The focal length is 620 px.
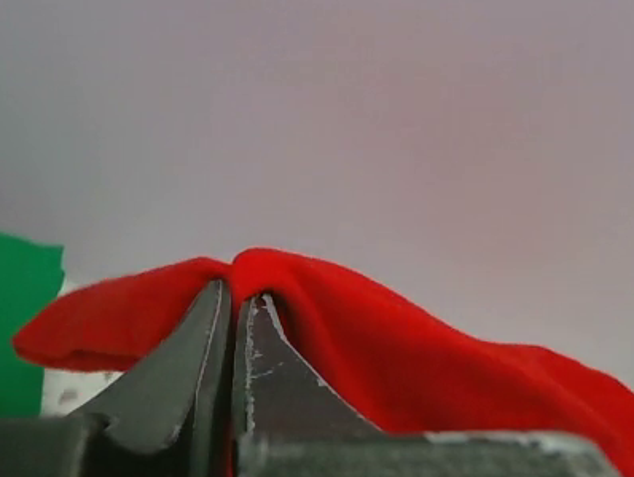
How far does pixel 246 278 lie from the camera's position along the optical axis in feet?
0.475

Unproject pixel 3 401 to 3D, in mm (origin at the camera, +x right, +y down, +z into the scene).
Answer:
(-256, 133, 497)

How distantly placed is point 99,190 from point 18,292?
128 millimetres

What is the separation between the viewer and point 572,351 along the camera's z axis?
0.794 meters

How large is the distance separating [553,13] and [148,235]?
443 millimetres

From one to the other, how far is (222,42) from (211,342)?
0.444m

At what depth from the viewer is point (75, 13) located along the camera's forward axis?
485 mm

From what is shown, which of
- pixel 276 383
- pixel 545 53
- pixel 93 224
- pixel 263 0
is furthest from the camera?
pixel 93 224

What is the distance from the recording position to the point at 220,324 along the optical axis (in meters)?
0.114

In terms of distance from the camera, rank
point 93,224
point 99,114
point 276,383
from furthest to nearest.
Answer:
point 93,224 → point 99,114 → point 276,383

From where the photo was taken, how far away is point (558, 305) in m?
0.733

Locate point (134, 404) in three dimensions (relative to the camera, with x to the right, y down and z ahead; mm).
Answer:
(-23, 21, 79)

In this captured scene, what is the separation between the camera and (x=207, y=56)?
514 mm

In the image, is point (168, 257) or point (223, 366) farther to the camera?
point (168, 257)

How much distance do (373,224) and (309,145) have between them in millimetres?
119

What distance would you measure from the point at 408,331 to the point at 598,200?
516 millimetres

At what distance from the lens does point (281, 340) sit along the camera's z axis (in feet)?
0.349

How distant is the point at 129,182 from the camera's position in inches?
24.11

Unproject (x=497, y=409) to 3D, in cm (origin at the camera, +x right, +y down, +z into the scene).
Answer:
(5.3, 5.0, 19.2)

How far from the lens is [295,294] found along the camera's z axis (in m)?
0.158

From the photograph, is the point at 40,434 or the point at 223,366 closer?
the point at 40,434

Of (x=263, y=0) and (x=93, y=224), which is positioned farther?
(x=93, y=224)

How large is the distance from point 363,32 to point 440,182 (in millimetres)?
176
